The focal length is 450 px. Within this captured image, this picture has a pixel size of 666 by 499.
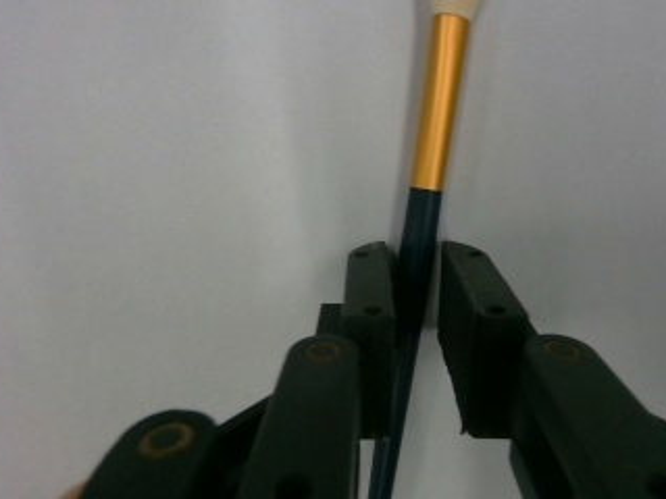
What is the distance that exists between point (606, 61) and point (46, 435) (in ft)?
0.541

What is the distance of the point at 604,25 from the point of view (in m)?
0.094

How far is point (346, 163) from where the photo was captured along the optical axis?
0.342 ft

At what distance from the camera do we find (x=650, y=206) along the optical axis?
100mm

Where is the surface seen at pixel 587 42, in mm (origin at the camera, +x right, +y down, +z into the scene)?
(57, -46, 95)

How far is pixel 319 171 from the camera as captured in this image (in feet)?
0.345

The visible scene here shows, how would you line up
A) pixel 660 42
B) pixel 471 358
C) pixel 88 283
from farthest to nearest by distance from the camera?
pixel 88 283 → pixel 660 42 → pixel 471 358

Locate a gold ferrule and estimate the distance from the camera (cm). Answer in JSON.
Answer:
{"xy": [440, 104], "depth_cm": 8.7}

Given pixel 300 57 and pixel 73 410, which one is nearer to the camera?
pixel 300 57

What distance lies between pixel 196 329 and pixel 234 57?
0.065m

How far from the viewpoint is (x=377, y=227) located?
106mm

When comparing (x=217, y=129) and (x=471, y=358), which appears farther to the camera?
(x=217, y=129)

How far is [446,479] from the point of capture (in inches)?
4.60

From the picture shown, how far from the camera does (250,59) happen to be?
102 mm

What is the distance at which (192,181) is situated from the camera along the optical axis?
0.108m

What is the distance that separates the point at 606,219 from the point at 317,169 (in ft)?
0.227

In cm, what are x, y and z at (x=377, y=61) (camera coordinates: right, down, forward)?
(1.0, -4.2, 10.0)
